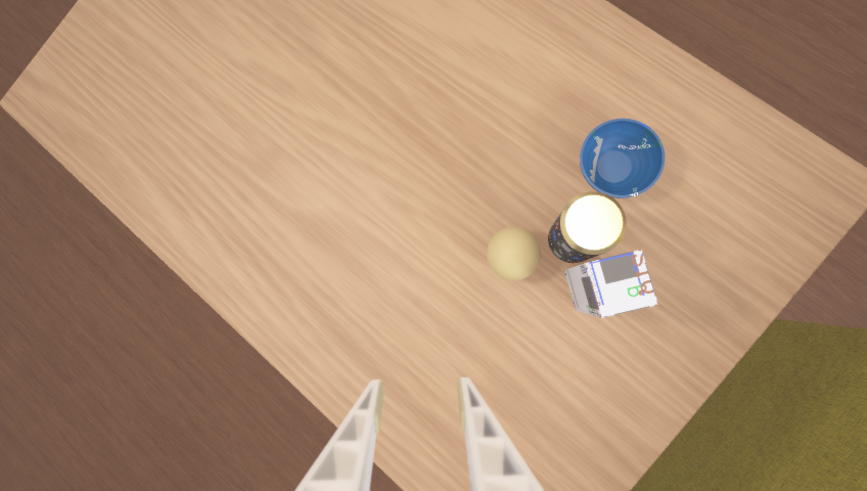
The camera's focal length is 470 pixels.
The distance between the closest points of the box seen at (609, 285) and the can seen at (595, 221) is 0.4 cm.
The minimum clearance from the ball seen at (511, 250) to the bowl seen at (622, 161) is 7.7 cm.
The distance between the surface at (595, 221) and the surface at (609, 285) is 5.5 cm.
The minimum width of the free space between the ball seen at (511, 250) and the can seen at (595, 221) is 1.2 cm.
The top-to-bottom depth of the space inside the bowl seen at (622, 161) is 3.5 cm.
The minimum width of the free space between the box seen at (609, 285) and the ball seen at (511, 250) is 2.9 cm.
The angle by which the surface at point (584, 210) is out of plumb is 90 deg.
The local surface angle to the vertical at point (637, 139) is 33 deg.
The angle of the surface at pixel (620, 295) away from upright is 90 deg.
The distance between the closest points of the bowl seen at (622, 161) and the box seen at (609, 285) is 6.2 cm.
